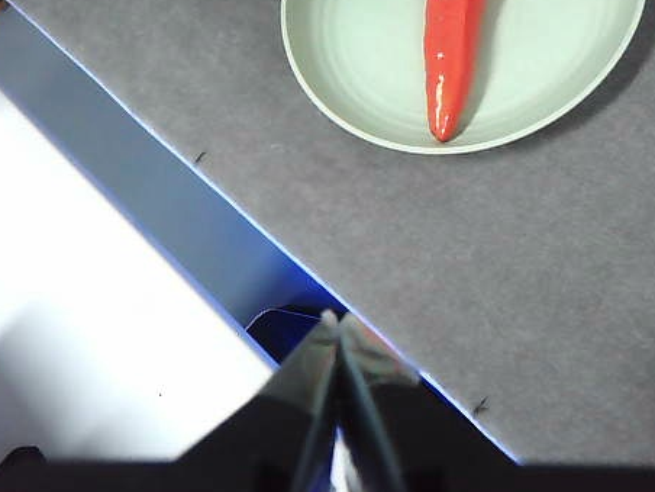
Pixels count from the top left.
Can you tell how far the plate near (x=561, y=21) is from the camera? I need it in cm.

Its depth is about 34.7 centimetres.

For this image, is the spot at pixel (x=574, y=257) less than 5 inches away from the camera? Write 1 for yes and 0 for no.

0

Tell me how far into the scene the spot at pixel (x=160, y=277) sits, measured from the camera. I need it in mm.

I'd say 435 millimetres.

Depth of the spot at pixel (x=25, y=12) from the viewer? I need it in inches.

18.5 inches, roughly.

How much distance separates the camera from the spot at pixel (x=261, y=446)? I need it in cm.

The camera is 8.4 centimetres from the spot at pixel (x=261, y=446).

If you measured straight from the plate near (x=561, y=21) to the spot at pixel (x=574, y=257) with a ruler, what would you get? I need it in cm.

That's roughly 13.0 centimetres.

